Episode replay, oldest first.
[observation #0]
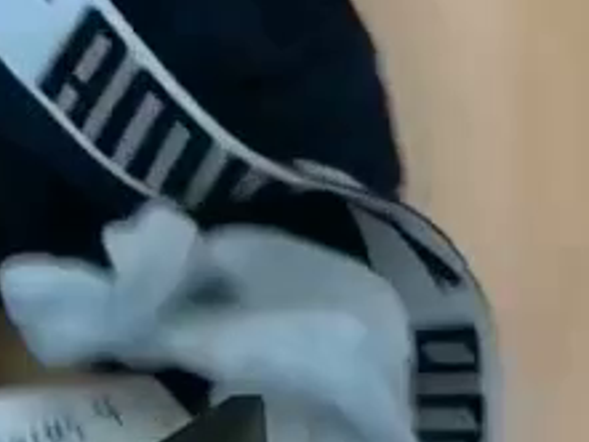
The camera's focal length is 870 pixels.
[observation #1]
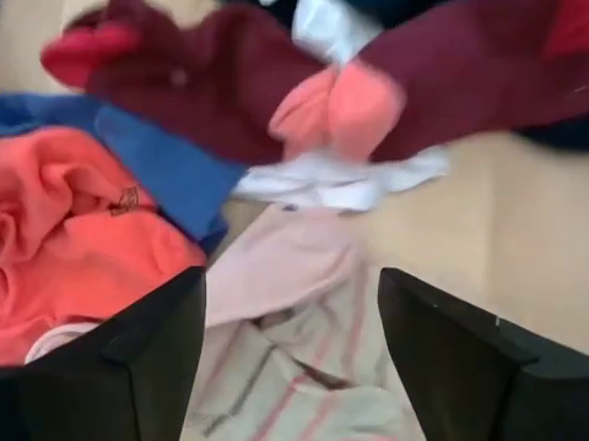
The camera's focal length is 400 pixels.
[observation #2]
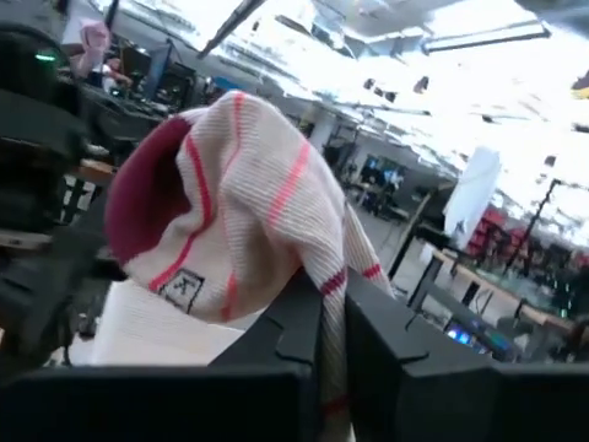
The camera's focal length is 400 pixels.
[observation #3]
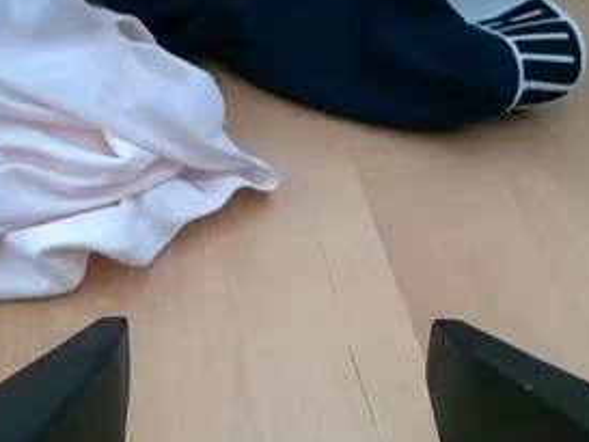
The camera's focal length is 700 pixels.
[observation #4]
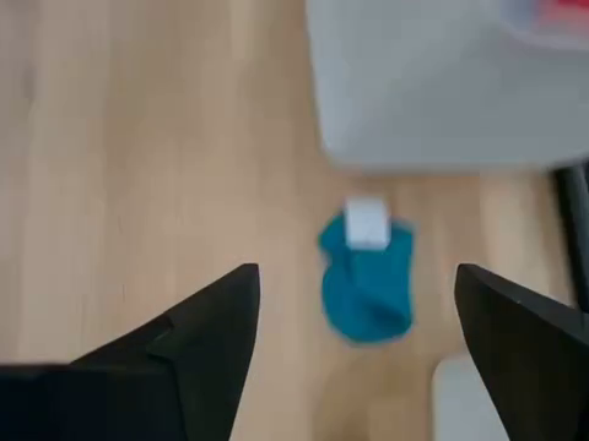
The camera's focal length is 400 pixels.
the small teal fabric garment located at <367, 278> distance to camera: 31 centimeters
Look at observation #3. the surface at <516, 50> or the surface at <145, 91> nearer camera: the surface at <145, 91>
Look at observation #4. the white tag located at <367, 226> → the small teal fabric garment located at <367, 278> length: 5 centimeters
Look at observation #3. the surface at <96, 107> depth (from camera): 19 centimeters
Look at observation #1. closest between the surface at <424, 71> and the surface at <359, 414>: the surface at <424, 71>
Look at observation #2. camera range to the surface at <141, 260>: 12 centimeters
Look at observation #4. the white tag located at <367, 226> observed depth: 34 centimeters
